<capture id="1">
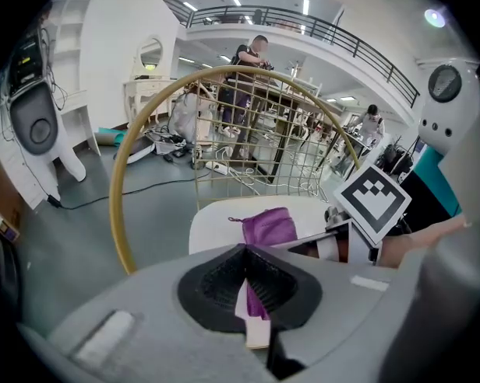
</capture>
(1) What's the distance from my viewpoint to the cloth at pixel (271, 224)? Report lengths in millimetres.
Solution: 166mm
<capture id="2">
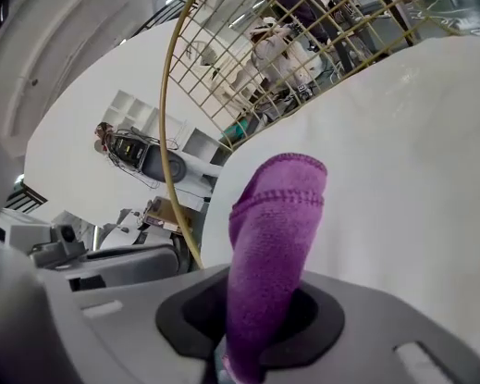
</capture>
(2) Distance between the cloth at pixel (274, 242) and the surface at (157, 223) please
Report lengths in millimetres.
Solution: 2011mm
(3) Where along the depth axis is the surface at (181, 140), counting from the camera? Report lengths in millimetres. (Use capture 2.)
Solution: 1636mm
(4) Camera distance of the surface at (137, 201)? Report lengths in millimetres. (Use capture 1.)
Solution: 653mm
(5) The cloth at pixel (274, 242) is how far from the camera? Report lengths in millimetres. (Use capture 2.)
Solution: 60mm
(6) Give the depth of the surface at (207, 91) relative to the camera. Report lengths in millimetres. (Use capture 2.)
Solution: 1938mm
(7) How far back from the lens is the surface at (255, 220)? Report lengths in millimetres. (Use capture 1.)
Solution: 178mm
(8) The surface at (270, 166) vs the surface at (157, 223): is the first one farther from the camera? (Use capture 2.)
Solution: No
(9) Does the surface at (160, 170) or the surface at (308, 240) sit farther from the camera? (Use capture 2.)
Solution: The surface at (160, 170)
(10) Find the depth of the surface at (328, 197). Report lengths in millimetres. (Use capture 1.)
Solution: 1226mm
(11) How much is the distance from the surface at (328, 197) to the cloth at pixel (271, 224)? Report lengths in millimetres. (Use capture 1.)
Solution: 1473mm
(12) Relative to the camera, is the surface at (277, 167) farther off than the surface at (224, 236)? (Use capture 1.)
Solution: Yes
